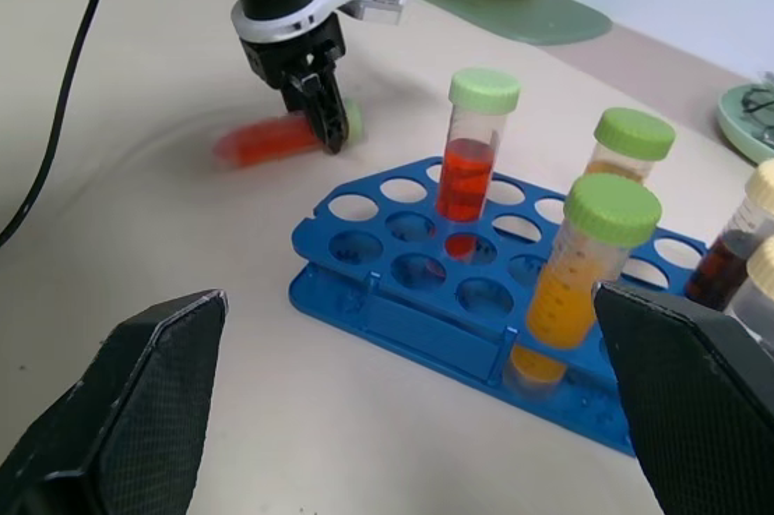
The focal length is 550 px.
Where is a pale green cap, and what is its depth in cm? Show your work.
Pixel: (481, 90)
Opposite edges: (452, 84), (517, 97)
Apparent size = √((517 - 452)² + (97 - 84)²) = 66 px
True size ≈ 3.2 cm
Depth = focal length × true size / apparent size = 550 × 3.2 / 66 = 26.7 cm
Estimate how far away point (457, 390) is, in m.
0.273
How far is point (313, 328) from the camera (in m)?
0.293
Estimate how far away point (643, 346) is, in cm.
8.4
